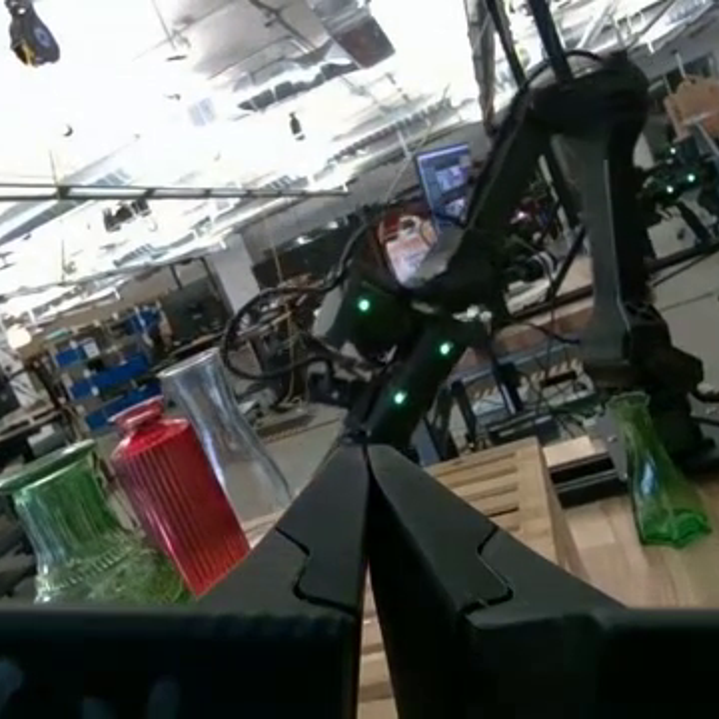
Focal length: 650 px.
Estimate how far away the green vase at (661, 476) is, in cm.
55.8
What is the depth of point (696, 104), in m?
4.500
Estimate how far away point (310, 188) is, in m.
5.732
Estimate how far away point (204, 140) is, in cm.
554.9
